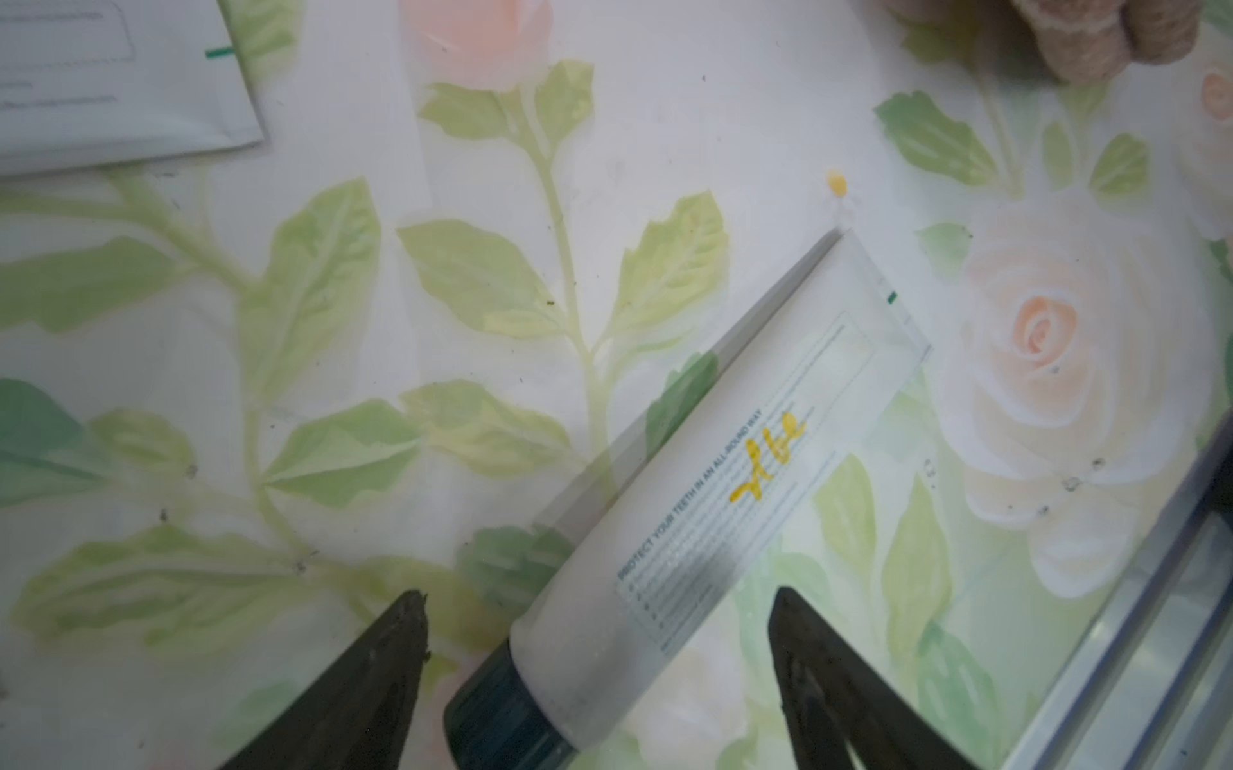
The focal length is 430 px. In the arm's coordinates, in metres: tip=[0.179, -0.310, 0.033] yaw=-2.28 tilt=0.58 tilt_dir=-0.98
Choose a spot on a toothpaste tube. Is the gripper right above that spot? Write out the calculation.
Toothpaste tube: at (721, 480)
Where the gripper would land: (598, 593)
Gap right in the picture ≈ 0.035 m
Gap up in the picture ≈ 0.025 m
Picture right, in the arm's axes = (cos(yaw), sin(yaw)) = (cos(-2.28), sin(-2.28)) = (-0.651, -0.759)
Picture up, in the arm's axes = (-sin(yaw), cos(yaw)) = (0.759, -0.651)
Move = gap right * picture right + gap up * picture up = 0.035 * (-0.651, -0.759) + 0.025 * (0.759, -0.651) = (-0.004, -0.043) m
New position = tip + move = (0.179, -0.310) + (-0.004, -0.043) = (0.175, -0.353) m
Length of the move = sqrt((-0.004)^2 + (-0.043)^2) = 0.043 m
Lined up (within 0.02 m)? 0.043 >= 0.02, so no
